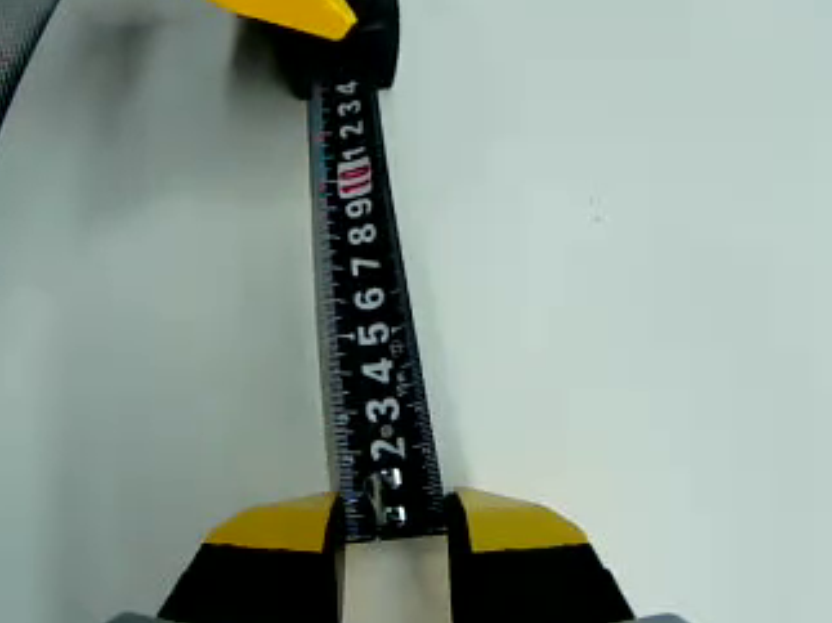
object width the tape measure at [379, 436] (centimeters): 2.3
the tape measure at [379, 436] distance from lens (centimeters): 12.1
